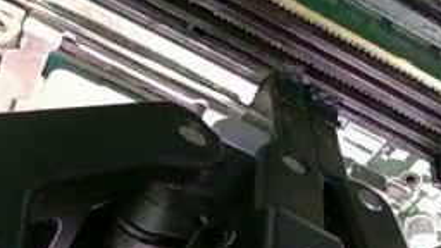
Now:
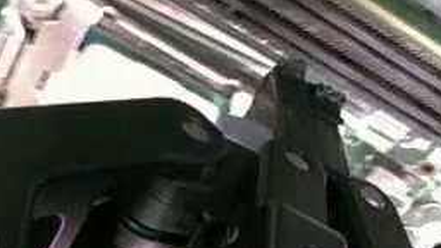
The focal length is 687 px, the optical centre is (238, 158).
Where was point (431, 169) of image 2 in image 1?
[414, 180]
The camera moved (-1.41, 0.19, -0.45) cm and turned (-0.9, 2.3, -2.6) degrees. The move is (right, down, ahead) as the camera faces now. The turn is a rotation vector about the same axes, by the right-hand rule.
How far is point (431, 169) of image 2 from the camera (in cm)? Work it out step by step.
In image 1: (414, 180)
Lens distortion: small
With the camera's turn undone = (414, 180) rotated by (0.9, -2.3, 2.6) degrees = (384, 176)
Shift in x = 384 - 431 = -47 px
Pixels from centre = 384 - 238 = 146 px
Depth = (focal length · move right - pixels from centre · move ahead) / shift = (687 · (-1.41) - 146 · (-0.45)) / (-47) = (-968.67 - (-65.7)) / (-47) = -902.97 / (-47) = 19.2 cm
